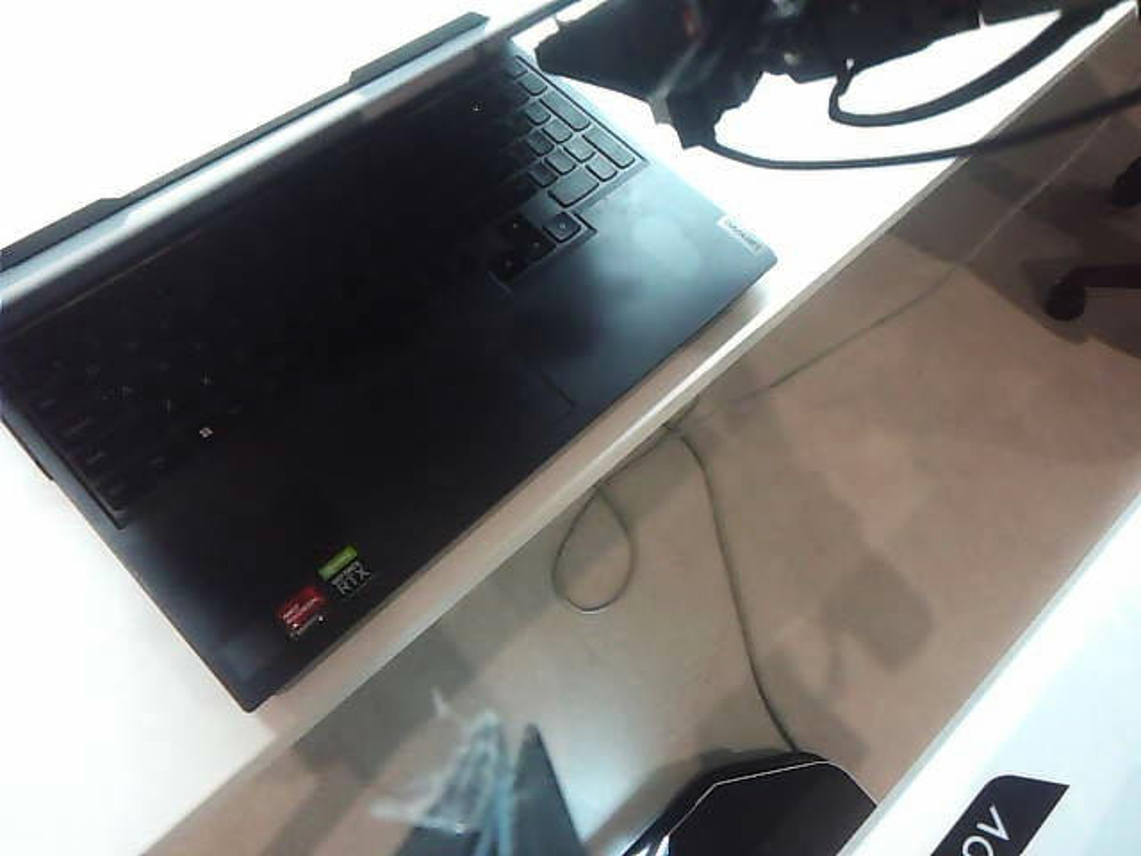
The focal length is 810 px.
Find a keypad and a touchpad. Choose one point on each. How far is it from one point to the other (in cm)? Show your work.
Keypad: pixel (266, 339), depth ≈ 39.7 cm
Touchpad: pixel (444, 419), depth ≈ 39.0 cm
Offset across the image ≈ 9.6 cm
Depth offset = 39.7 - 39.0 = 0.7 cm
Distance = sqrt(offset across the image^2 + depth offset^2) = sqrt(9.6^2 + 0.7^2) = 9.6 cm
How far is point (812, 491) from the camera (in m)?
1.291
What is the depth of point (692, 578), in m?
1.192
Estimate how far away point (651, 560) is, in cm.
119.6
